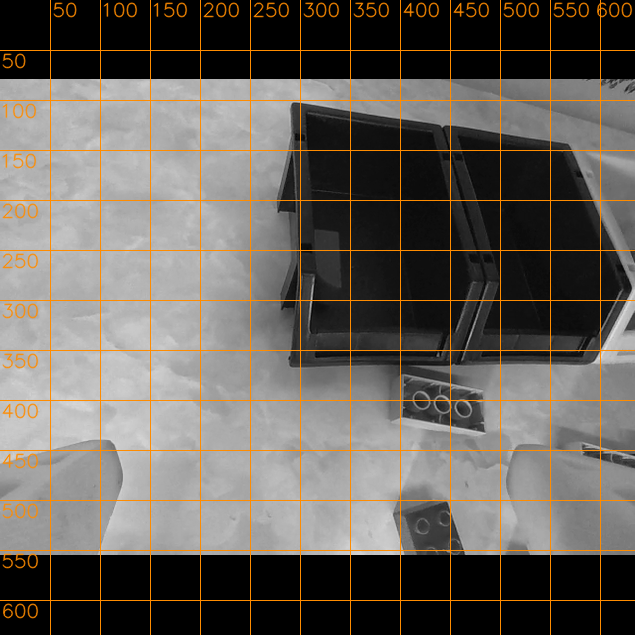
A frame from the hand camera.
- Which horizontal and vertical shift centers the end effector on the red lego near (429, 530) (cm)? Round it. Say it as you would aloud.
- right by seven centimetres and down by fourteen centimetres
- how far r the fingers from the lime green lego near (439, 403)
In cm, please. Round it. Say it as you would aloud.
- twenty-one centimetres
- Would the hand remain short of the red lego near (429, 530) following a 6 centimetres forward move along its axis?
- yes
